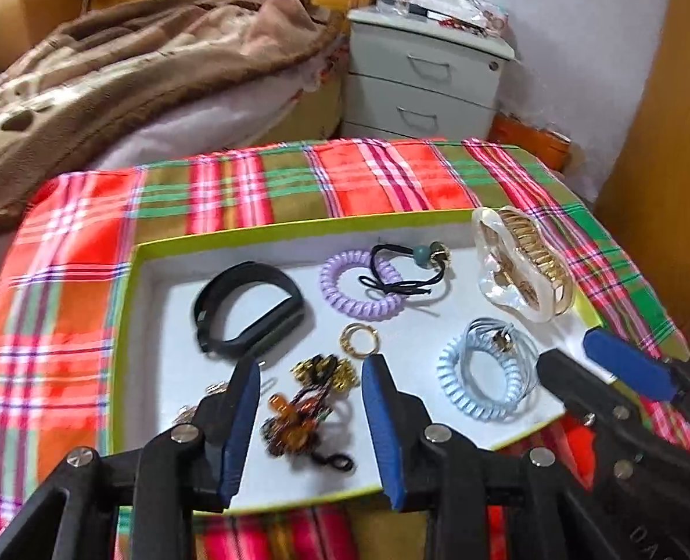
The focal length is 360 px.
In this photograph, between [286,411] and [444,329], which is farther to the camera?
[444,329]

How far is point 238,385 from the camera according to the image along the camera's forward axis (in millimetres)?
99

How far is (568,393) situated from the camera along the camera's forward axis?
11.5cm

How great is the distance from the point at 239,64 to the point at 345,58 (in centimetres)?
38.5

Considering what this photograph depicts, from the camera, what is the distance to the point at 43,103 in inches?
17.87

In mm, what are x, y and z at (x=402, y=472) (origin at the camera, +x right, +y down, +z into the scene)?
(14, 43, 71)

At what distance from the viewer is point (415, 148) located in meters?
0.348

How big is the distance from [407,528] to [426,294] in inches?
5.58

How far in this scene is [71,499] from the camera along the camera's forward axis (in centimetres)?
4.6

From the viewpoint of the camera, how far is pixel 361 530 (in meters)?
0.134

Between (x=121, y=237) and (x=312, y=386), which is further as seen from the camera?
(x=121, y=237)

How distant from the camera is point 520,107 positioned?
93.8cm

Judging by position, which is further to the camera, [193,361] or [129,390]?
[193,361]

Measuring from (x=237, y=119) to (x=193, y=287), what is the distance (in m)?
0.396

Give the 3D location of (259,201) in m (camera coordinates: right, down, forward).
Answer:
(-0.065, -0.060, 0.265)

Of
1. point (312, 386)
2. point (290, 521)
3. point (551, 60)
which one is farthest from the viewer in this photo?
point (551, 60)

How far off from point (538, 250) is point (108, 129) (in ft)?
1.583

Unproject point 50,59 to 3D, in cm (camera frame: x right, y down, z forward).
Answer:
(-88.3, -68.5, 65.0)

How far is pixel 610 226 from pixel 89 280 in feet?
4.983

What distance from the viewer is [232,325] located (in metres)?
0.195

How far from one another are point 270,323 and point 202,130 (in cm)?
39.7

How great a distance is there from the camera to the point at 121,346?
0.488ft

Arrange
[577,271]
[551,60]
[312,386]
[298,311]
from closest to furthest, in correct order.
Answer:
[312,386], [298,311], [577,271], [551,60]
